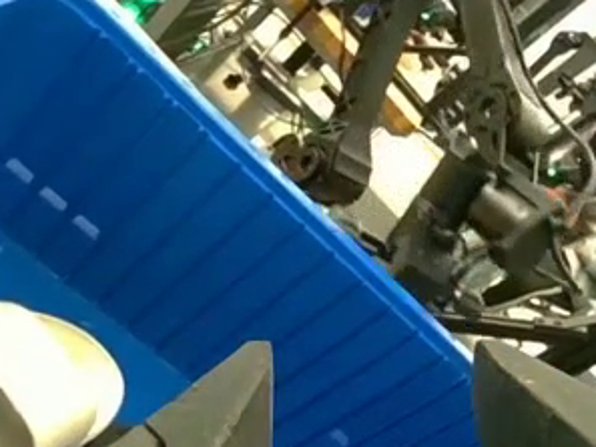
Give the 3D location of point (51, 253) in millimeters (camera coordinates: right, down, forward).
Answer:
(-206, 26, 552)

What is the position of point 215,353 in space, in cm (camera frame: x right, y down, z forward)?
(-7.2, 11.6, 57.3)

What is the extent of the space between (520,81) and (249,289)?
0.375 meters

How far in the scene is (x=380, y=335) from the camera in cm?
53.7

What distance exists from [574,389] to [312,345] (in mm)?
478

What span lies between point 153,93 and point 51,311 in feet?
0.645

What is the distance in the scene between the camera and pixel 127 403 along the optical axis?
0.525 m

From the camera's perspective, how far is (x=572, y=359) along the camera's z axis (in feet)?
2.382

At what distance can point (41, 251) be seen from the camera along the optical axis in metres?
0.552

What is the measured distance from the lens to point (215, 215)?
1.689 ft

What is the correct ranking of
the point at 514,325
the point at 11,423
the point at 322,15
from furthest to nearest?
the point at 322,15 → the point at 514,325 → the point at 11,423

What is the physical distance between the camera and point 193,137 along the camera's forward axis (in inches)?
19.42

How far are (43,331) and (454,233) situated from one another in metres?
0.433

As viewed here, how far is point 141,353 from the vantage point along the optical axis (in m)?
0.569

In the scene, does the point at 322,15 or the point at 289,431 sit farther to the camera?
the point at 322,15

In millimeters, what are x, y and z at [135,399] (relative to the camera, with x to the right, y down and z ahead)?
(-134, 146, 534)

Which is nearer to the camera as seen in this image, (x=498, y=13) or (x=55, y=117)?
(x=55, y=117)

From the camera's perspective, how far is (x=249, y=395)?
0.266 ft

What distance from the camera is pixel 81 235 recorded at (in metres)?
0.541

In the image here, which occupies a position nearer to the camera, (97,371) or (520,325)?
(97,371)

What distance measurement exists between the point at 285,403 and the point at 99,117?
29.4 cm

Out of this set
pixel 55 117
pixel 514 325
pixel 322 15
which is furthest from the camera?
pixel 322 15

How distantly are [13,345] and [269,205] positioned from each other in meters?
0.218
